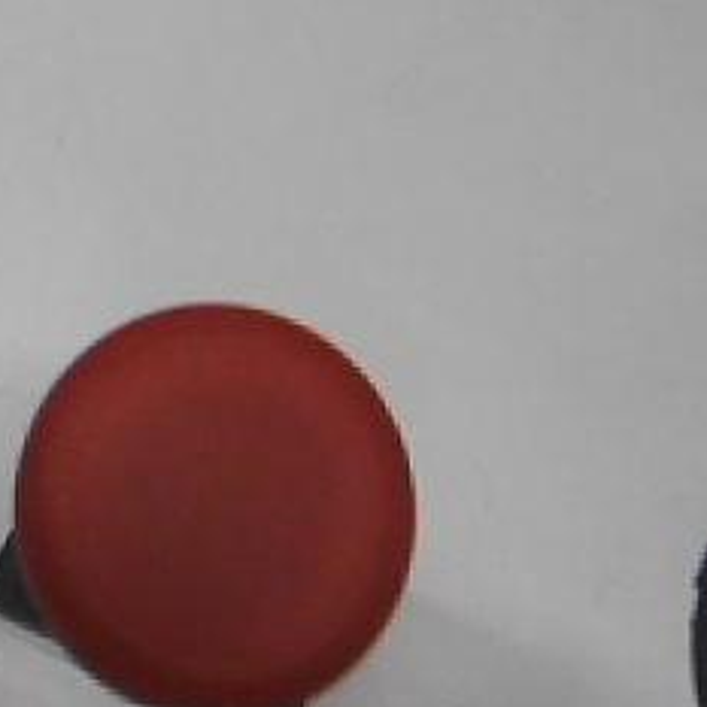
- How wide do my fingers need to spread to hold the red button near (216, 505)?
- around 3.8 centimetres
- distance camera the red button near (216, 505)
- around 14.0 centimetres
